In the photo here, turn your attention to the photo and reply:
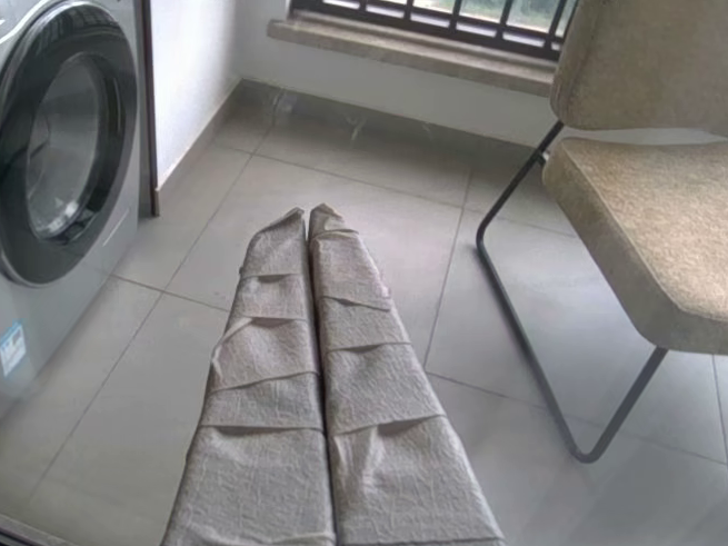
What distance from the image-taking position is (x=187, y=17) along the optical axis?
1585mm

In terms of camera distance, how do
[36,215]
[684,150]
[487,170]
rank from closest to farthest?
[36,215] < [684,150] < [487,170]

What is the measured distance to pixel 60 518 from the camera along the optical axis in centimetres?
113.0

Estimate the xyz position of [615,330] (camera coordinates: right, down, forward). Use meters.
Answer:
(0.525, 0.126, 1.651)

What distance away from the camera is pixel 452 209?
74.56 inches

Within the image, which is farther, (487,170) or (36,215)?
(487,170)

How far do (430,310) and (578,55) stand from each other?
0.59m

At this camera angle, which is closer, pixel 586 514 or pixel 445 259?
pixel 586 514

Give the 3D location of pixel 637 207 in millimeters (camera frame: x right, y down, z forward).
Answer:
(464, -113, 1342)

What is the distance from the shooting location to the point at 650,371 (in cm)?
127.7

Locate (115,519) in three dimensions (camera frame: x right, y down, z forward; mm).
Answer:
(-417, 414, 1149)

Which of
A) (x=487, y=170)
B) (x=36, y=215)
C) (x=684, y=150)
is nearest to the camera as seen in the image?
(x=36, y=215)

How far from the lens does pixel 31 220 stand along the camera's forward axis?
3.531 feet

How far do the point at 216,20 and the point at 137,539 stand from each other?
4.088 ft

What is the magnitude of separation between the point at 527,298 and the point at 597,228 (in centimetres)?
38.4

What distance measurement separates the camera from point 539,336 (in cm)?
160.9

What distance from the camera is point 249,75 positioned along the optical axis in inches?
81.22

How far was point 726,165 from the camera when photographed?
4.971 ft

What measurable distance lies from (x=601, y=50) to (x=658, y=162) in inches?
9.64

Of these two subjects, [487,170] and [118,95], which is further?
[487,170]

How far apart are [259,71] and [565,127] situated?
2.932 feet

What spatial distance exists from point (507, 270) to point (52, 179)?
3.427ft

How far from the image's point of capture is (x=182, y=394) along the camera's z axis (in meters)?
1.35
